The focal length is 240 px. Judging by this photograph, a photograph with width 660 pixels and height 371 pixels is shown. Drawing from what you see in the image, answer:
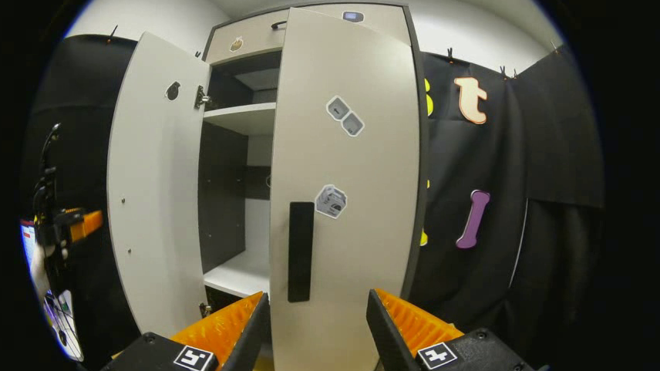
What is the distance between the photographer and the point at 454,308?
2.731 ft

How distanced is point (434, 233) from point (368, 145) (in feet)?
2.249

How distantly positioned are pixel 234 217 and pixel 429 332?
0.640 m

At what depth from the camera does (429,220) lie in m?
0.850

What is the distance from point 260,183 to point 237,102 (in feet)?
0.986

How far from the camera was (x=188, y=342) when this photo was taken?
65mm

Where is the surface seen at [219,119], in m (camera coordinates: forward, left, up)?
(0.498, 0.260, 0.189)

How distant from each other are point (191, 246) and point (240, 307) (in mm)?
419

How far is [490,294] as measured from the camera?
0.778m

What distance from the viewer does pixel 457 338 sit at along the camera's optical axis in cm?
6.6

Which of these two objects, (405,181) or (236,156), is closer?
(405,181)

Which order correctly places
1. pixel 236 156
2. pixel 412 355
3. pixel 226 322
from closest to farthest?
1. pixel 412 355
2. pixel 226 322
3. pixel 236 156

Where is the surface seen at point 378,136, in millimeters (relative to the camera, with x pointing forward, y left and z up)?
(344, -74, 85)

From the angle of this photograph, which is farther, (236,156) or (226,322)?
(236,156)

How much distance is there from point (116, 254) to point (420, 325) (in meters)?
0.420

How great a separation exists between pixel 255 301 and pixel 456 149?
930 millimetres

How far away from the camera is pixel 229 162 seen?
60.3 cm

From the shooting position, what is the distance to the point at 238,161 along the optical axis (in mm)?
650

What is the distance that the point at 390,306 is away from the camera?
116 mm

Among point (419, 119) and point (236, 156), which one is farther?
point (236, 156)

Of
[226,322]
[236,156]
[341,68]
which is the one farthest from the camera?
[236,156]

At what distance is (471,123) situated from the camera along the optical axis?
2.624ft

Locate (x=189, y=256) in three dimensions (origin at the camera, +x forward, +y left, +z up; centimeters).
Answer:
(42.6, 31.2, -17.1)
